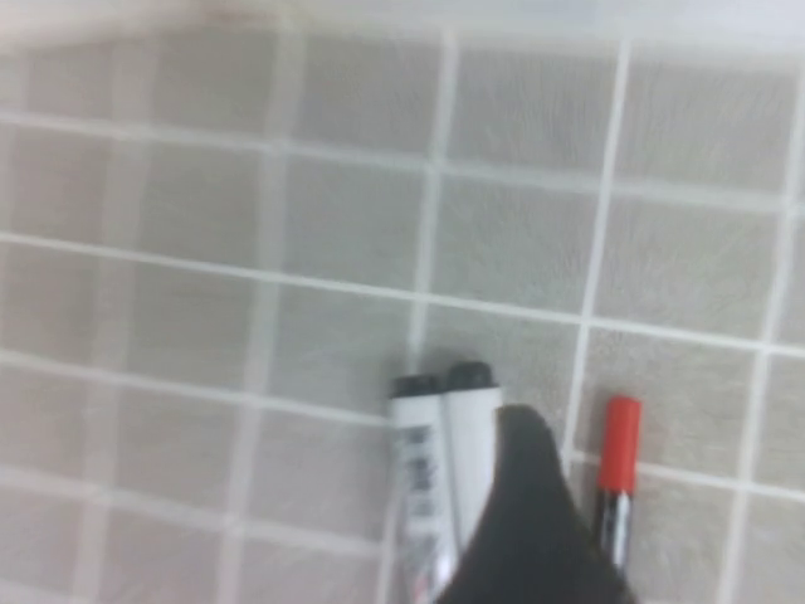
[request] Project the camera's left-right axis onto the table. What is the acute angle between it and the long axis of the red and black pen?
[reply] 86 degrees.
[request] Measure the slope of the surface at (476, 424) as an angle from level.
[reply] 6 degrees.
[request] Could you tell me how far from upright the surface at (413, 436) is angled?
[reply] 40 degrees.
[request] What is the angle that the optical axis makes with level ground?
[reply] 80 degrees.
